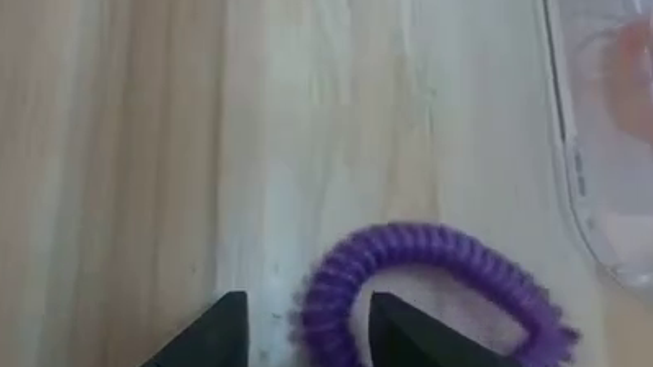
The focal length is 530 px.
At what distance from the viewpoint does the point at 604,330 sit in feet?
0.44

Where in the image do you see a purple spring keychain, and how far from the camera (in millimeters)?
(336, 285), 110 millimeters

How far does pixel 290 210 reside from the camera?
0.12 meters

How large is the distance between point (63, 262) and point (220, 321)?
0.03 m

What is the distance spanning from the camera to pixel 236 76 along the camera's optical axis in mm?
121

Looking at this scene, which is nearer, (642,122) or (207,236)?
(207,236)

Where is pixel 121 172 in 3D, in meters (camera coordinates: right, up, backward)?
(-0.042, 0.002, -0.105)

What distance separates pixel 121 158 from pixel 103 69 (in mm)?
21

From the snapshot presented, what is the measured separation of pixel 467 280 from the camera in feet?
0.39

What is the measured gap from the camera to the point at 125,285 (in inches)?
3.85

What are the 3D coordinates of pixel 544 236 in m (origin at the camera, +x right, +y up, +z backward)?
(0.052, -0.013, -0.135)

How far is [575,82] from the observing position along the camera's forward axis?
0.508 feet

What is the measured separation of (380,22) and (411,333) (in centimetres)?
8.4

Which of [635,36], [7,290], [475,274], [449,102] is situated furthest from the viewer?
[635,36]

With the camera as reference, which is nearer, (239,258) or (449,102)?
(239,258)

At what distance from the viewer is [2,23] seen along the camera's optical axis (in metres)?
0.11

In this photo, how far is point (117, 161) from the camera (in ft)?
0.35

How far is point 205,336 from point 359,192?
0.05 m
